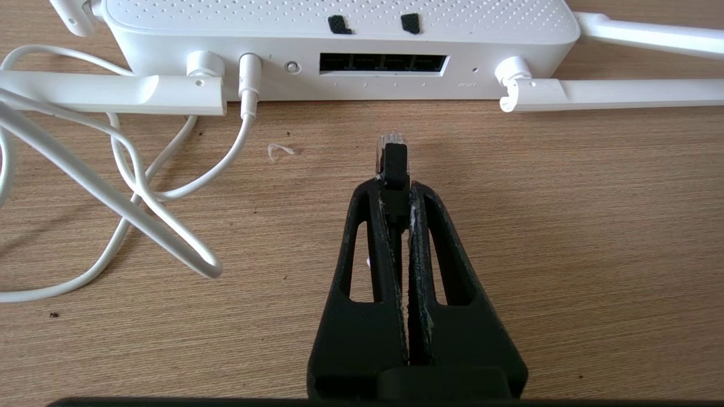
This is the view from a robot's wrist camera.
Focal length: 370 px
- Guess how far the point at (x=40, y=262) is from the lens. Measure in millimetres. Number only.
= 117
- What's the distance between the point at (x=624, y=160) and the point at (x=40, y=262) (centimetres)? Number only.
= 23.6
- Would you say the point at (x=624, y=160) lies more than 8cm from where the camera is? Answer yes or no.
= Yes.
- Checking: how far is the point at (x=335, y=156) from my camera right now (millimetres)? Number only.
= 152
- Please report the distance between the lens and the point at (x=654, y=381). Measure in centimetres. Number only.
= 12.3
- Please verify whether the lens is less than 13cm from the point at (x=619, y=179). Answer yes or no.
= No.
